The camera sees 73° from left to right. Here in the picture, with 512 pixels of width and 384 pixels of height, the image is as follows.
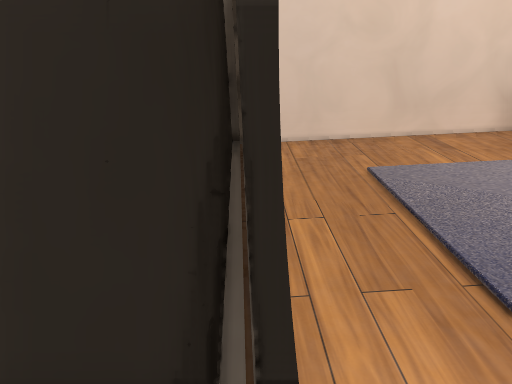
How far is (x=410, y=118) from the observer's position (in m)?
2.166

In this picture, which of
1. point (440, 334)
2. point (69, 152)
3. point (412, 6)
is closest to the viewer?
point (69, 152)

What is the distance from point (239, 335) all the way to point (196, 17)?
0.637m

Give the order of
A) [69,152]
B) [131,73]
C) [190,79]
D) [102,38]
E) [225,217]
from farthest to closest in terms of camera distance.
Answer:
[225,217]
[190,79]
[131,73]
[102,38]
[69,152]

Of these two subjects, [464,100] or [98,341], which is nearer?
[98,341]

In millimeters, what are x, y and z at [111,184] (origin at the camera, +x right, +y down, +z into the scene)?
(-74, -4, 176)

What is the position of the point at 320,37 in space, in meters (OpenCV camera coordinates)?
(0.366, -0.876, 1.955)

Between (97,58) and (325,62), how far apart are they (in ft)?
6.647

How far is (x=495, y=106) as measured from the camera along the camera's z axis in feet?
7.095

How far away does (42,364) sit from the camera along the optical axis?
111 millimetres

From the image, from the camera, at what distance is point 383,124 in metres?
2.173

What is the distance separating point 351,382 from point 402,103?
188.2 cm

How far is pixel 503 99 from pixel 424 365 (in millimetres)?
2120

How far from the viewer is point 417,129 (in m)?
2.197

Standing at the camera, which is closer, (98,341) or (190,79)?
(98,341)

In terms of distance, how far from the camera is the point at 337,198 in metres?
1.383

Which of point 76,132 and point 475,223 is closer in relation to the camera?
point 76,132

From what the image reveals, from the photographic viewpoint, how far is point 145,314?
0.220m

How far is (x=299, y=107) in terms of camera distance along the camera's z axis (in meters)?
2.105

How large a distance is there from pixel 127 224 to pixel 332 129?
2.091m

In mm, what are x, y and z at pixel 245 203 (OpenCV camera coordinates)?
(-42, 46, 1371)

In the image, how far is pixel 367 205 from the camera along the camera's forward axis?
131.5cm

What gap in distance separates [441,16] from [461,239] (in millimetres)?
1515
